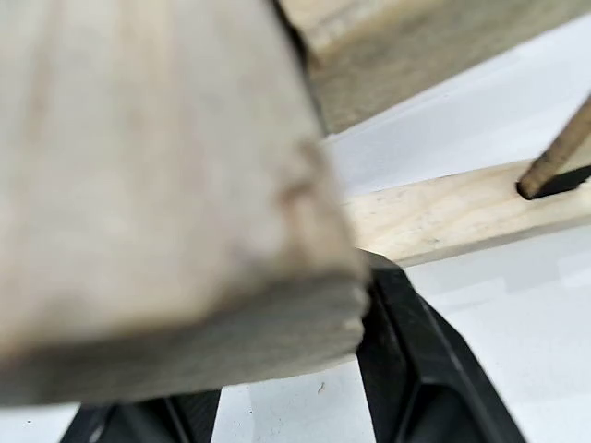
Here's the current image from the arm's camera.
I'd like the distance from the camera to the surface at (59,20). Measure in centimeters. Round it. About 5 cm
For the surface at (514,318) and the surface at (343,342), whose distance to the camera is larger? The surface at (514,318)
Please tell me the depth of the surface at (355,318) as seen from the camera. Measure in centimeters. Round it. About 6 cm
